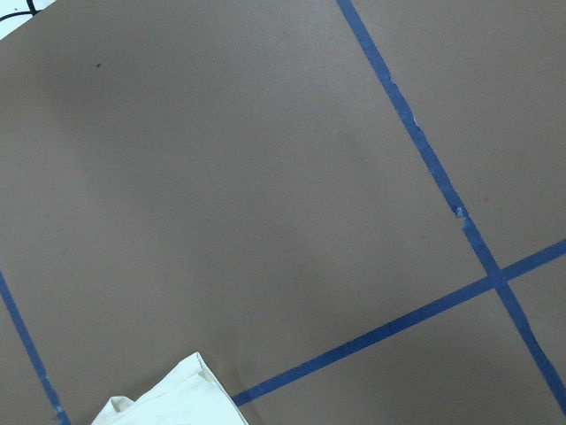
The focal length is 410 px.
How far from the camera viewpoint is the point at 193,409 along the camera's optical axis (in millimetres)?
343

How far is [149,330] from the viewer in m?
0.363

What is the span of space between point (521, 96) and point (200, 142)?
0.260 meters

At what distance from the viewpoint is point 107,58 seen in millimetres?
376

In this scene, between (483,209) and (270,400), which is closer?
(483,209)

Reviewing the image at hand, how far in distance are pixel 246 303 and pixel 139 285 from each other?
100mm

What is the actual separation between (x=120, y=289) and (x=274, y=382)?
0.159 meters

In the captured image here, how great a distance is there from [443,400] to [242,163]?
9.77 inches

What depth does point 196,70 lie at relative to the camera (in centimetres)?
36.0

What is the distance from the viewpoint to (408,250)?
32.4 centimetres

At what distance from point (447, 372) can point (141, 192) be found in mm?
295

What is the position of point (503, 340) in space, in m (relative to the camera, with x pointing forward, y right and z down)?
(0.310, 0.166, 0.098)

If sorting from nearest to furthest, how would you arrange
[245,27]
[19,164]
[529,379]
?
1. [529,379]
2. [245,27]
3. [19,164]

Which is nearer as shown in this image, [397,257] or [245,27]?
[397,257]

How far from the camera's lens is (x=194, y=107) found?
35.9 centimetres

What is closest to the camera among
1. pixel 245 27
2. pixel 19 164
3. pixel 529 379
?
pixel 529 379

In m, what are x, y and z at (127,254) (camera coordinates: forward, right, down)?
(0.368, -0.141, 0.039)

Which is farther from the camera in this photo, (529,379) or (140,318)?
(140,318)

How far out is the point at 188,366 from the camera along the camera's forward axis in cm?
34.9

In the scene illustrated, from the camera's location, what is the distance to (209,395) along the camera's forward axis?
1.122 feet

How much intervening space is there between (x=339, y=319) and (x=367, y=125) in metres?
0.159

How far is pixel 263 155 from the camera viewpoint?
34.7 cm

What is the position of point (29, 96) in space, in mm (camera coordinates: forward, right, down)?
(390, -243, -109)
